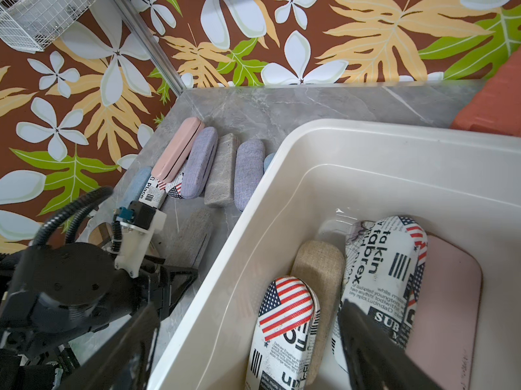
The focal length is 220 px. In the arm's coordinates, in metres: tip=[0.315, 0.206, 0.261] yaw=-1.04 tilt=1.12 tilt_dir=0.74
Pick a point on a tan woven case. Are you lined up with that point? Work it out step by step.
Tan woven case: pixel (316, 263)
Going straight down, the gripper lands at: (309, 343)
Offset right in the picture ~ 0.019 m
Offset up in the picture ~ 0.082 m
Picture right, in the arm's axes = (cos(yaw), sin(yaw)) = (cos(-1.04), sin(-1.04)) = (0.506, -0.862)
Picture up, in the arm's axes = (-sin(yaw), cos(yaw)) = (0.862, 0.506)
Move = offset right * picture right + offset up * picture up = 0.019 * (0.506, -0.862) + 0.082 * (0.862, 0.506) = (0.080, 0.025) m
New position = tip + move = (0.315, 0.206) + (0.080, 0.025) = (0.395, 0.231) m
Length of the move = sqrt(0.080**2 + 0.025**2) = 0.084 m
Lined up (within 0.02 m)? 0.084 >= 0.02, so no
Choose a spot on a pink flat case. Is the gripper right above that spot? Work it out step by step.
Pink flat case: pixel (443, 304)
Going straight down, the gripper lands at: (309, 343)
Offset right in the picture ~ 0.134 m
Offset up in the picture ~ 0.031 m
Picture right, in the arm's axes = (cos(yaw), sin(yaw)) = (cos(-1.04), sin(-1.04)) = (0.506, -0.862)
Picture up, in the arm's axes = (-sin(yaw), cos(yaw)) = (0.862, 0.506)
Move = offset right * picture right + offset up * picture up = 0.134 * (0.506, -0.862) + 0.031 * (0.862, 0.506) = (0.095, -0.100) m
New position = tip + move = (0.315, 0.206) + (0.095, -0.100) = (0.410, 0.106) m
Length of the move = sqrt(0.095**2 + (-0.100)**2) = 0.138 m
Lined up (within 0.02 m)? 0.138 >= 0.02, so no
